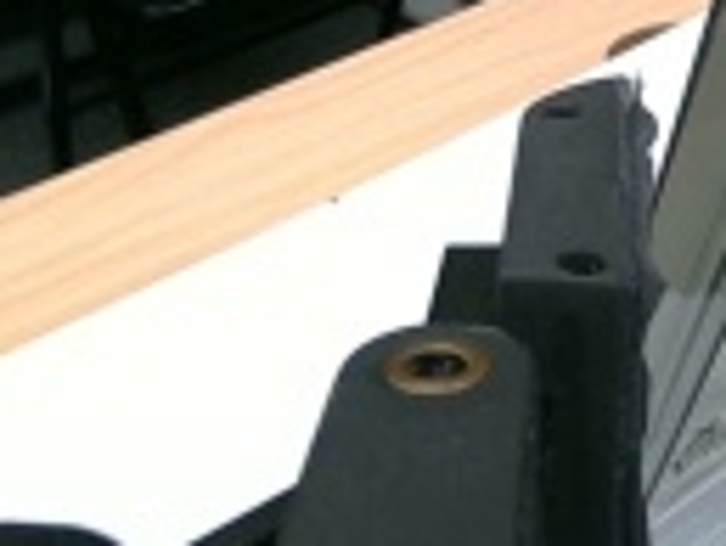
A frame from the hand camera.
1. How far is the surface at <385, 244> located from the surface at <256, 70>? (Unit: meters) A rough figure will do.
1.35
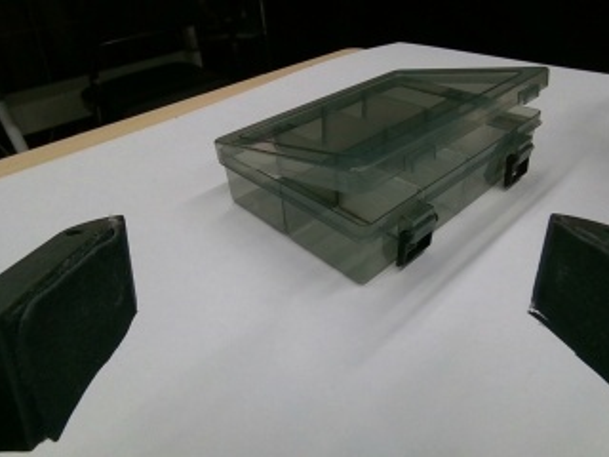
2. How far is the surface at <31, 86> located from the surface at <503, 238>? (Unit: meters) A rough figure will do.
1.71
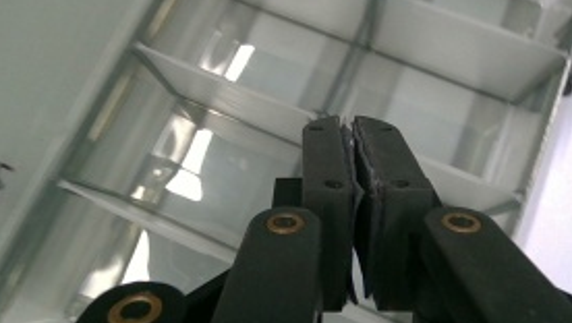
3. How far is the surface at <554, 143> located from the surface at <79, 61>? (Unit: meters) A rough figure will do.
0.19
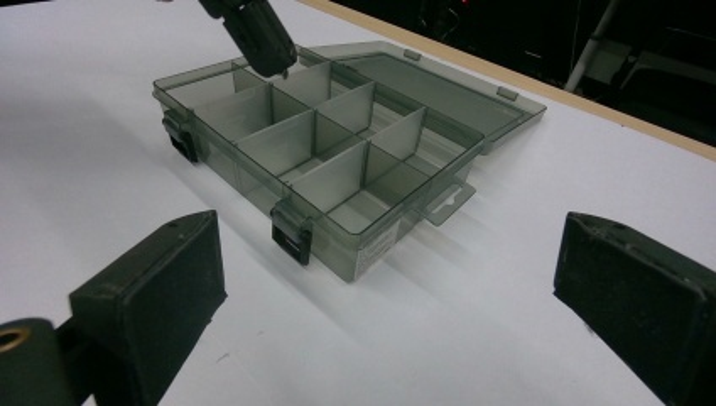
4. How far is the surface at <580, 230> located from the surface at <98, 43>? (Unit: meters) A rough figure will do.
0.48
